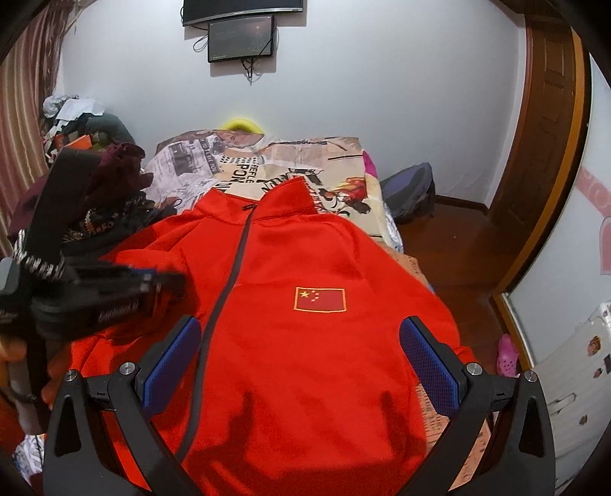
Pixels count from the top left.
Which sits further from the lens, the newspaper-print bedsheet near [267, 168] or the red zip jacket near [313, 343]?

The newspaper-print bedsheet

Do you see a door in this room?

Yes, on the right.

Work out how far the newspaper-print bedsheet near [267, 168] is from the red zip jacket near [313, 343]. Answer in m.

Approx. 0.580 m

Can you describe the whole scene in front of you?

I'm looking at a bedroom where a red zip-up jacket with a small flag patch is spread out on a bed with a patterned sheet. My gripper's two blue-padded fingers are in the foreground, and another black gripper device is held by a hand on the left. Behind the bed are a pale wall with a dark screen-like panel on it, a pile of clothes, a grey bag and a brown door.

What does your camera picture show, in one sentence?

It shows a red jacket laid out on a bed in a bedroom, with gripper fingers in the foreground and a second hand-held gripper reaching in from the left.

